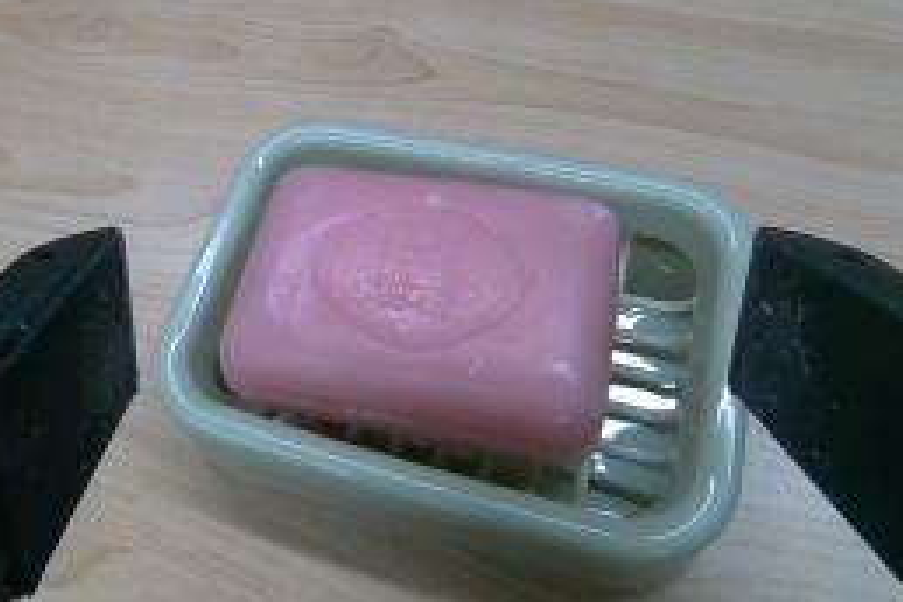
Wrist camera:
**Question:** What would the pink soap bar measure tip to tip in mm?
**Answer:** Measured along its longest side, the pink soap bar is about 75 mm.

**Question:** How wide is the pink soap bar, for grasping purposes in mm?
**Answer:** The pink soap bar is approximately 53 mm in width.

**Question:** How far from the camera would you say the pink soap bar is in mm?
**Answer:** The pink soap bar sits 151 mm from the camera.

